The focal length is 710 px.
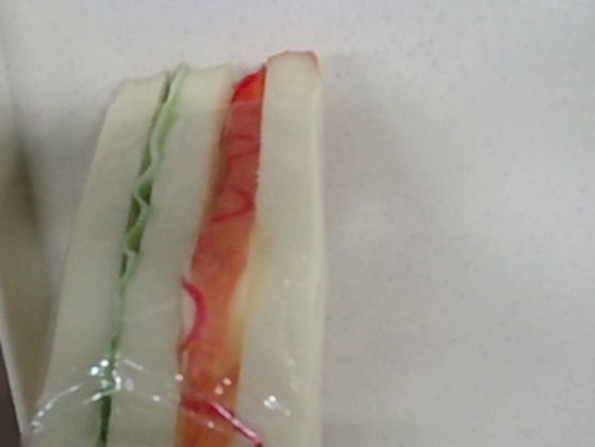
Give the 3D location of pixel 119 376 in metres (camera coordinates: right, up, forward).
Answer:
(-0.029, -0.025, 0.111)

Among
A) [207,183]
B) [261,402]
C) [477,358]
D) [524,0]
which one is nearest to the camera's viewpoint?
[261,402]

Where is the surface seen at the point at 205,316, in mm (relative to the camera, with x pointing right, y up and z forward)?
(-15, -15, 115)

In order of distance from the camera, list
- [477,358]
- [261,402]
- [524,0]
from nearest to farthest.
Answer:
1. [261,402]
2. [524,0]
3. [477,358]

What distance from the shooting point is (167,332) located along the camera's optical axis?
0.375 ft

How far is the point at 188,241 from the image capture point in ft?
0.406

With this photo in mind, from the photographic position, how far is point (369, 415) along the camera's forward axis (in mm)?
195

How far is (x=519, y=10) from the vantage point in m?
0.170

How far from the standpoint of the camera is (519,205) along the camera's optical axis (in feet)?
0.593

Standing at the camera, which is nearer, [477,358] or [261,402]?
[261,402]

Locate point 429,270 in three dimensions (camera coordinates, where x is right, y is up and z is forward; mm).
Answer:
(34, -12, 185)

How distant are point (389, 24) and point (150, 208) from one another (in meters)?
0.077

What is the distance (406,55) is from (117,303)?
0.094 meters

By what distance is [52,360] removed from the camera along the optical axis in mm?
116

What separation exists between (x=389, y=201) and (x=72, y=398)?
97 millimetres

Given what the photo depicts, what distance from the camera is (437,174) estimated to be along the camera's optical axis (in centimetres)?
17.9

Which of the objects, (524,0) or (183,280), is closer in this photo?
(183,280)

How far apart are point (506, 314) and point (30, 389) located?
0.129m

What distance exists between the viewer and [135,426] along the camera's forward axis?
108 mm

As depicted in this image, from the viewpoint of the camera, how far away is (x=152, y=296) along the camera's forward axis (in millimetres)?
118

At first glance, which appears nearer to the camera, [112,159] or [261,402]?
[261,402]

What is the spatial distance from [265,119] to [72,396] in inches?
2.60

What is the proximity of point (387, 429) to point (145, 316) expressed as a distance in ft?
0.338
